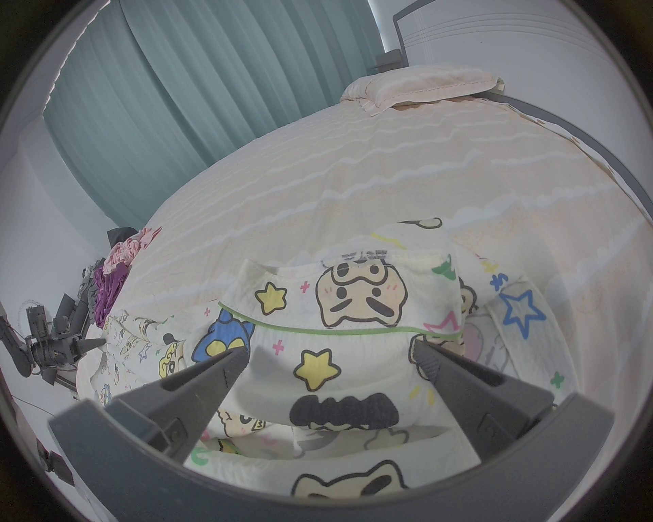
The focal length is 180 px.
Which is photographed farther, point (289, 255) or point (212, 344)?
point (289, 255)

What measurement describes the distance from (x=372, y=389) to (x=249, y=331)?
7.9cm

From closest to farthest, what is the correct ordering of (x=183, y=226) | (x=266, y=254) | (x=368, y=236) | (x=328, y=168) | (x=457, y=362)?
(x=457, y=362) → (x=368, y=236) → (x=266, y=254) → (x=328, y=168) → (x=183, y=226)

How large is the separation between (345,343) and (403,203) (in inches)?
4.75

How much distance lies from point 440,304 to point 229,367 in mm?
112

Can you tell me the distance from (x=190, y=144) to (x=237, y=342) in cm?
171.6

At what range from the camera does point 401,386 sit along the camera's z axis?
0.230 feet

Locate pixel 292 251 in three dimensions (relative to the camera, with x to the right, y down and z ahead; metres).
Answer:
(-0.030, -0.009, 0.154)

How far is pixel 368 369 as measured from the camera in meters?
0.08

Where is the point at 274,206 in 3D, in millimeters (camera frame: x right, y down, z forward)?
(-66, -71, 217)

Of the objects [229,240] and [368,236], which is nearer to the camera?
[368,236]

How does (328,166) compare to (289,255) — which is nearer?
(289,255)

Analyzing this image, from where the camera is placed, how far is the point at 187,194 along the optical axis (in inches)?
25.91

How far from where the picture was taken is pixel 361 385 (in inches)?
2.96

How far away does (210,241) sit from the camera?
23.1 cm

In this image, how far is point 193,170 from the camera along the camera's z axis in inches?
47.62

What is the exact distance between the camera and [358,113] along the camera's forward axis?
1.331ft

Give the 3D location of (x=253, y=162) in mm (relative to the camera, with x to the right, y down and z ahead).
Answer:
(-205, -276, 432)

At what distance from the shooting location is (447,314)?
7.9cm

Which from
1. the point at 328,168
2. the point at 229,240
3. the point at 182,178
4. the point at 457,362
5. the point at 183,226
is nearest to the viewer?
the point at 457,362

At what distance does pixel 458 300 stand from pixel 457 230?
0.06m

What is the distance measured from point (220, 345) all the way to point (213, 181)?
628 millimetres

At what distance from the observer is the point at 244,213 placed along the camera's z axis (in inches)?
9.45
